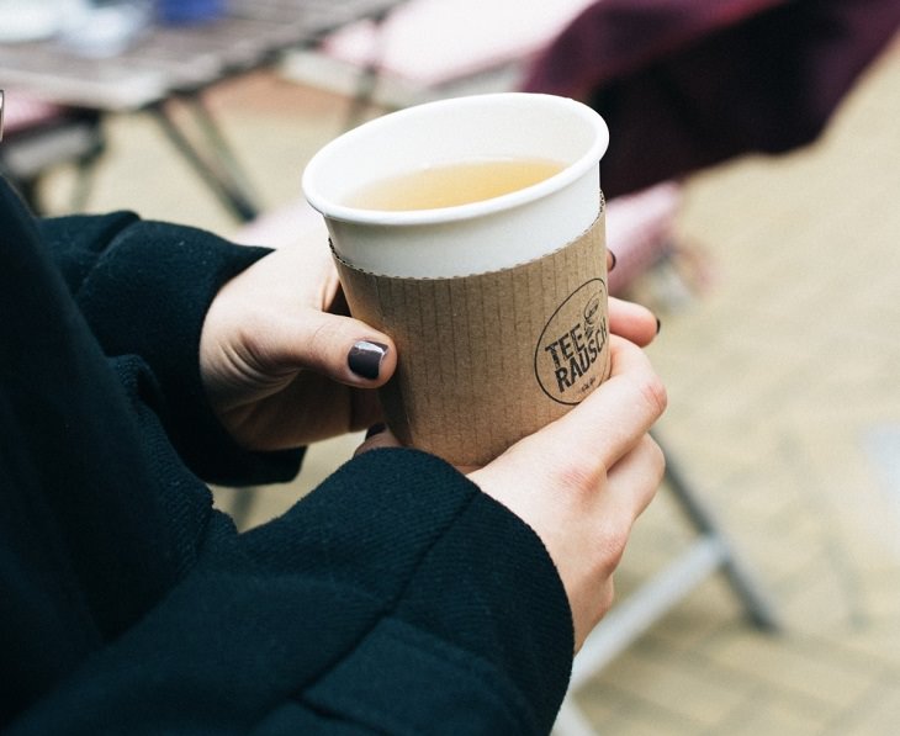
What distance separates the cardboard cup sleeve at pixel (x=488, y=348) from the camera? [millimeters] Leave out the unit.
456

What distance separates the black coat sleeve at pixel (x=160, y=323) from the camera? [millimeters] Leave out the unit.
544

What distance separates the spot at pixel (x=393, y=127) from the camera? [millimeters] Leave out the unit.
492

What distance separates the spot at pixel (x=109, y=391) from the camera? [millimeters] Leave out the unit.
432

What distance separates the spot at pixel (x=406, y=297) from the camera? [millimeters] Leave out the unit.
449

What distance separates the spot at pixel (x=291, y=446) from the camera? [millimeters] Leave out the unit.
577

